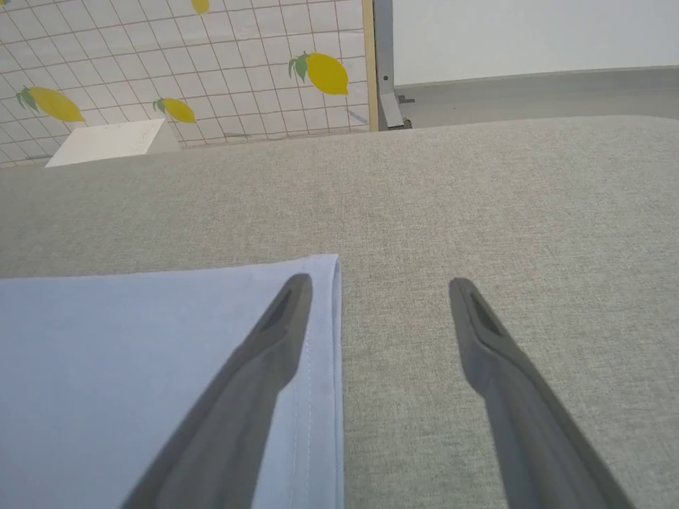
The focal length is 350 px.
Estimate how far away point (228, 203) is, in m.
0.239
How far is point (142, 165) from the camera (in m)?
0.278
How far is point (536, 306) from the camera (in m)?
0.184
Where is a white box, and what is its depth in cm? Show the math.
Location: (106, 141)
Opposite edges: (59, 148), (173, 133)
Size in the image = √((173 − 59)² + (148 − 133)²) = 115 px
Actual size ≈ 22.0 cm
Depth = focal length × actual size / size in the image = 350 × 22.0 / 115 = 67.0 cm
